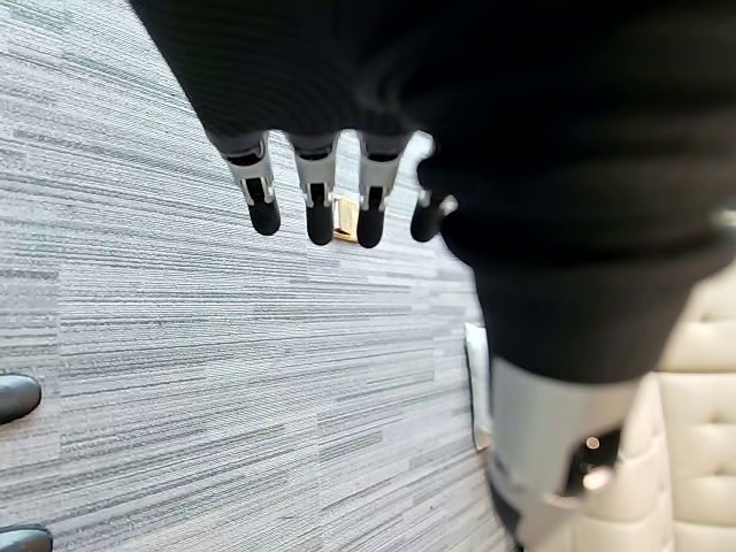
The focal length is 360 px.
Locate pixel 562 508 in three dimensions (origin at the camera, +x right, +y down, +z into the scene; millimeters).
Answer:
(45, 51, 86)

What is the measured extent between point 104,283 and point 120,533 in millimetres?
370

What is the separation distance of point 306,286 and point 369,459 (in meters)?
0.444

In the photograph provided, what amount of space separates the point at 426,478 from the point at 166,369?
734 mm

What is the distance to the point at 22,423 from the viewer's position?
18.59 inches

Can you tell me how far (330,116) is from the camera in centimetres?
7.7

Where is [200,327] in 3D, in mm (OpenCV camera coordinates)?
(-304, 53, 632)

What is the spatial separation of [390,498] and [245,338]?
556 millimetres

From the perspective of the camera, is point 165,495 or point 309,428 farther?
point 309,428

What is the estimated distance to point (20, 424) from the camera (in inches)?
18.52

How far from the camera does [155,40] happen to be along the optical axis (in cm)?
5.8

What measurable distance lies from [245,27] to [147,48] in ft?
2.425

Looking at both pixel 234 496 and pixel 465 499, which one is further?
pixel 465 499

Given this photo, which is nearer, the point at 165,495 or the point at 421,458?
the point at 165,495

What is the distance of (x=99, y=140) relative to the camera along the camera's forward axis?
0.548 metres

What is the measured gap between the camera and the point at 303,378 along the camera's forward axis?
76.5 cm

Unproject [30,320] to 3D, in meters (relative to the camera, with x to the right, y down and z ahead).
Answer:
(-0.463, 0.032, 0.487)

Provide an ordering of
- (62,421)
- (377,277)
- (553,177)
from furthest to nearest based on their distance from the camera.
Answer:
(377,277)
(62,421)
(553,177)

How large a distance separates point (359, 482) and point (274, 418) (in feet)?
0.931

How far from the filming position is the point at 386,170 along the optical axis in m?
0.127

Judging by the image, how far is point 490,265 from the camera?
6.1cm

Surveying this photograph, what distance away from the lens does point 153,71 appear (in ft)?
1.955

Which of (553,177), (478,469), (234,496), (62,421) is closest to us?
(553,177)
